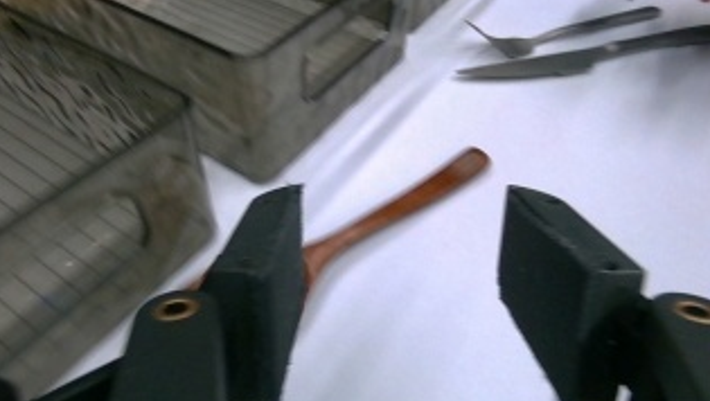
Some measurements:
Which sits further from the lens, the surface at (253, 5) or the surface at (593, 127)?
The surface at (253, 5) is the farther one.
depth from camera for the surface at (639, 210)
10.0 inches or so.
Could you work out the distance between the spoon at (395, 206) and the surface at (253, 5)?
I'd say 8.5 inches.
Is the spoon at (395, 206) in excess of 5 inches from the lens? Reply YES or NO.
YES
